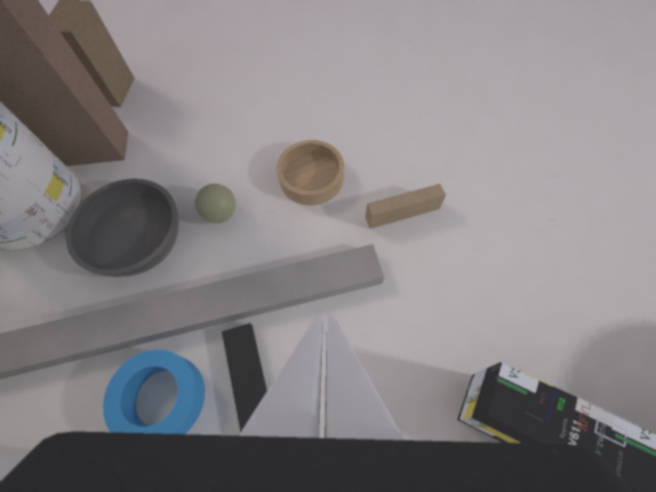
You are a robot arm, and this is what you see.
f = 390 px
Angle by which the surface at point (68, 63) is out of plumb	0°
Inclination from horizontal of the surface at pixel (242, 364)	0°
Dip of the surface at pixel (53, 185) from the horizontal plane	90°
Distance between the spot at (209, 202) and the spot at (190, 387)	119 mm
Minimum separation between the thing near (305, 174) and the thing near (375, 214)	29 mm
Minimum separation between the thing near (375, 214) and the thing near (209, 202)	93 mm
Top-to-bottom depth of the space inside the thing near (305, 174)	12 mm
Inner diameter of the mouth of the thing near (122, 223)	69 mm
